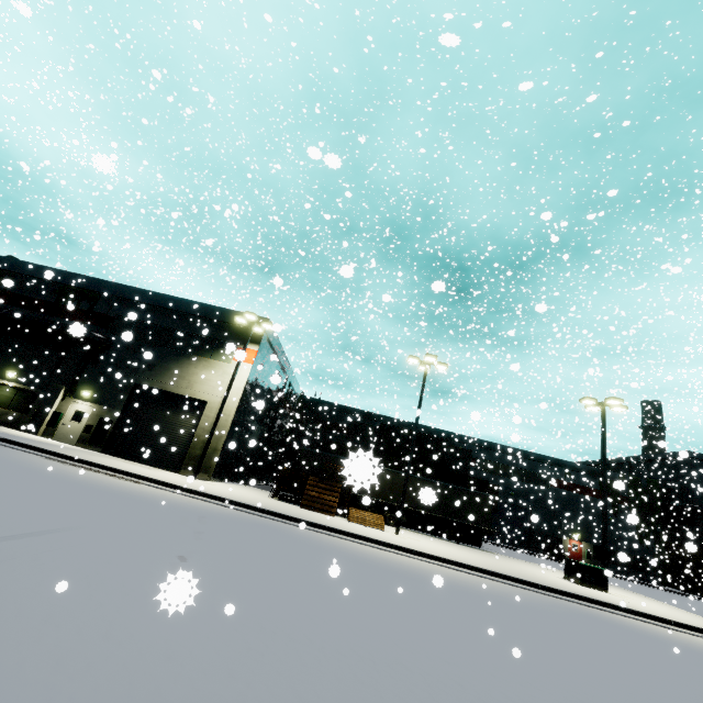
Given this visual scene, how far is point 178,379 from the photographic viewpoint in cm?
2294

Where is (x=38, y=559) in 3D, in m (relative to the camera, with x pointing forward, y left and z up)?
(4.77, 4.24, -2.82)

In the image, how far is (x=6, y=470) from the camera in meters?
9.98

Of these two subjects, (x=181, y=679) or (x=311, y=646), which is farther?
(x=311, y=646)

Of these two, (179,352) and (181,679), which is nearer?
(181,679)

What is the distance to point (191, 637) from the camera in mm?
3826

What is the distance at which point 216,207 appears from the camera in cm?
646

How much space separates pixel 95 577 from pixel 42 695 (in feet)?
8.20

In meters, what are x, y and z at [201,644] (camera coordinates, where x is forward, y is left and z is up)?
(3.73, 1.59, -3.10)

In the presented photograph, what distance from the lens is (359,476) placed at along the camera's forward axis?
154 centimetres

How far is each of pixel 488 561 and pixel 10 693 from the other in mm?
18585

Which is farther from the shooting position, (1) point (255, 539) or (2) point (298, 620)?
(1) point (255, 539)

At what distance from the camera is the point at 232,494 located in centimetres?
1658

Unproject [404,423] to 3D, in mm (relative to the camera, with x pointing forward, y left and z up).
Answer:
(43906, -6655, -8987)

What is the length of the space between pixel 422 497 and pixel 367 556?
10.4 m

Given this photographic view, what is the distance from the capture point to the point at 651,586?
36.2 m

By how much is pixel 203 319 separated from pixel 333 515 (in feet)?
51.0

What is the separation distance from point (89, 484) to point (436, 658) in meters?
11.4

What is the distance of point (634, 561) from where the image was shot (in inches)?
1545

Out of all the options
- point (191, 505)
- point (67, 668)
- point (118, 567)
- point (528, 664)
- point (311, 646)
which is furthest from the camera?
point (191, 505)

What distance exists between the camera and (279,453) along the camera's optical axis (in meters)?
39.6

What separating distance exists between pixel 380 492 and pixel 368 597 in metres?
20.8

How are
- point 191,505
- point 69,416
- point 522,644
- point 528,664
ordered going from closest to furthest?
point 528,664
point 522,644
point 191,505
point 69,416
